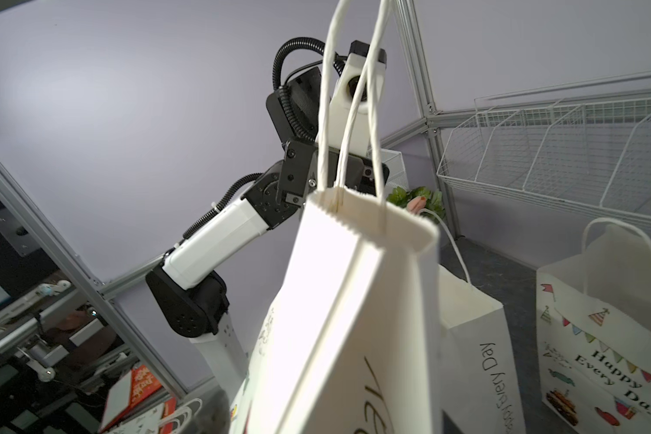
From the end effector fingertips to the bag @ (634, 331) it is 392 mm.
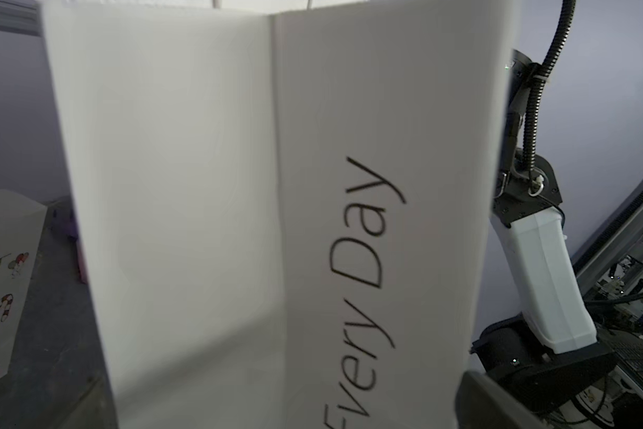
From the end effector fingertips to the bag @ (282, 142) it is 66 mm.
